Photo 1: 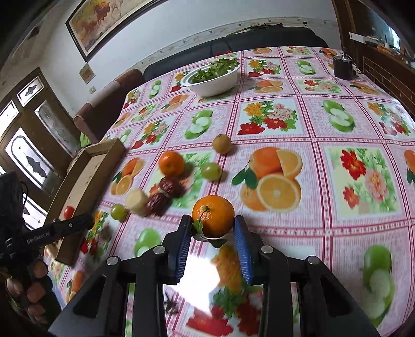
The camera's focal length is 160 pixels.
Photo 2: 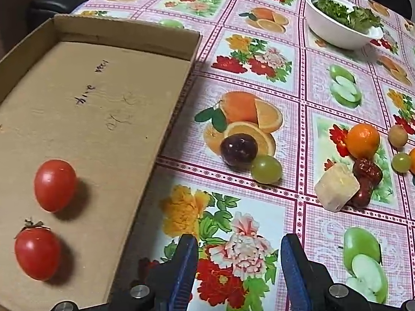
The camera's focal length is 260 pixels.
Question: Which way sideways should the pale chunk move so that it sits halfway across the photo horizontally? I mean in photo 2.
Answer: left

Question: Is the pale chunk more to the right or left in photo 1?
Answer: left

